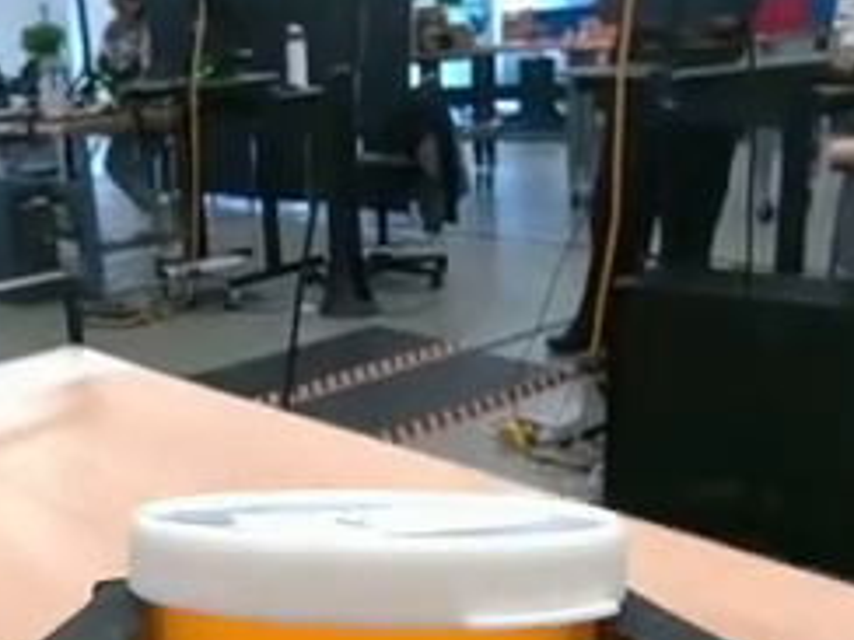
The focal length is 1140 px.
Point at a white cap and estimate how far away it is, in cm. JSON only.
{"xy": [355, 561], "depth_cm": 8.7}
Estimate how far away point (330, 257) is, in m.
4.452
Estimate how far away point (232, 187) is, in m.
4.653
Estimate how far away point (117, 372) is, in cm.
45.6
